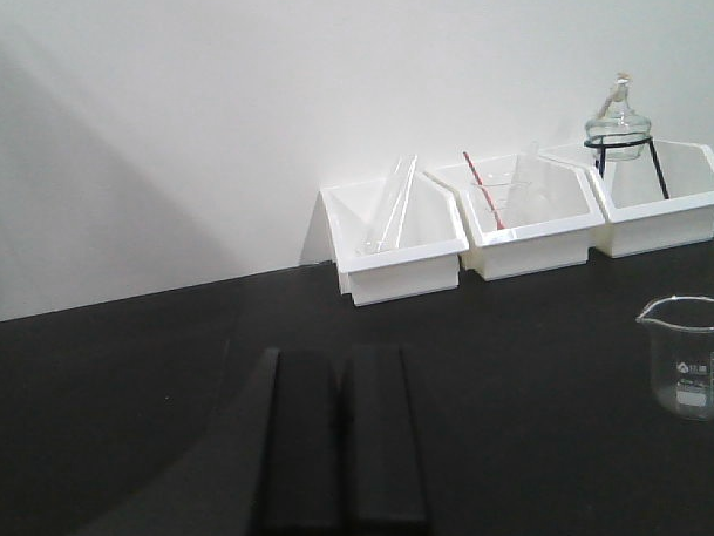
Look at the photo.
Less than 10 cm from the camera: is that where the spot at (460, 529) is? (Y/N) Y
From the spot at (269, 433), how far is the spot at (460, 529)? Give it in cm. 3.1
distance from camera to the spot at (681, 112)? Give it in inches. 35.8
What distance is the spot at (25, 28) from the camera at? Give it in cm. 74.4
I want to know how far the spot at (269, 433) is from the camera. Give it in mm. 88
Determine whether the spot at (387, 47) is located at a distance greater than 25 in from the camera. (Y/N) Y
